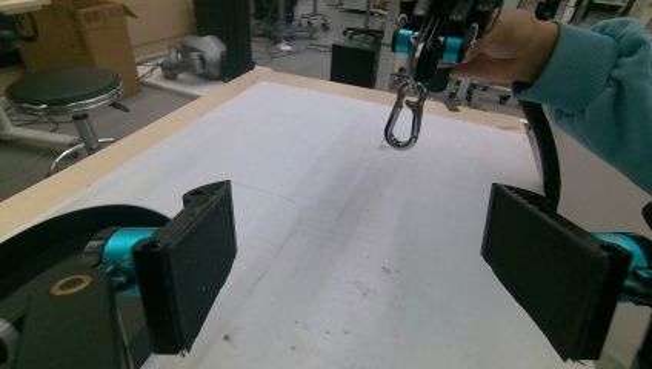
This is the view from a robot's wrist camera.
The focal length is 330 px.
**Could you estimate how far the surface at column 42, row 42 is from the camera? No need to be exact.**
Looks like 69 inches.

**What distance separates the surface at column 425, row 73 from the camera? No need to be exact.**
It's 8 inches away.

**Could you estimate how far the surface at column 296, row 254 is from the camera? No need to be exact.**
It's about 13 inches away.

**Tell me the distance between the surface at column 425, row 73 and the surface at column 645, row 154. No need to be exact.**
They're about 8 inches apart.

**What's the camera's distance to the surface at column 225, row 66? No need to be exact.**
That's 89 inches.

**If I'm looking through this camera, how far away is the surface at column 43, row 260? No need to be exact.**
Roughly 11 inches.

